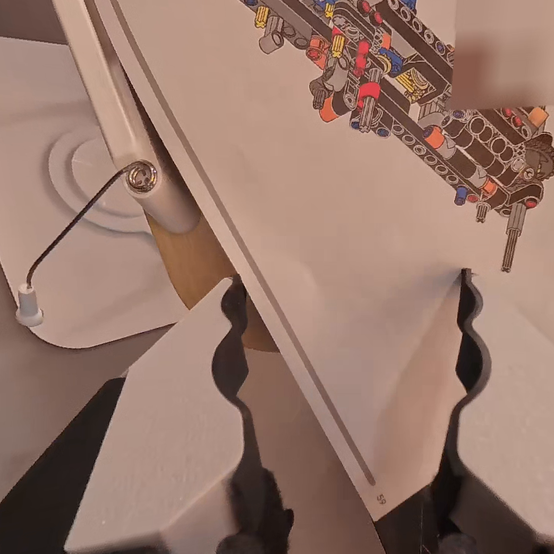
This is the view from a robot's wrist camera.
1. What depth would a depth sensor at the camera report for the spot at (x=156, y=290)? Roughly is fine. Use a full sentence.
The z-distance from the camera to the spot at (x=156, y=290) is 33 cm.
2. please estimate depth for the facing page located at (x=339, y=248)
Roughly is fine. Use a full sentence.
The depth of the facing page located at (x=339, y=248) is 15 cm.
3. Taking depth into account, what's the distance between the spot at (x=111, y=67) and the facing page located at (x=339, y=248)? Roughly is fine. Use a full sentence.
In the real scene, the spot at (x=111, y=67) and the facing page located at (x=339, y=248) are separated by 10 cm, point to point.
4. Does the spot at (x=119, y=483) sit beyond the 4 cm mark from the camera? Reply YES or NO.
YES.
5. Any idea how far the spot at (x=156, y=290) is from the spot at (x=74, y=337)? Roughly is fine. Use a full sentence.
The direct distance between the spot at (x=156, y=290) and the spot at (x=74, y=337) works out to 6 cm.
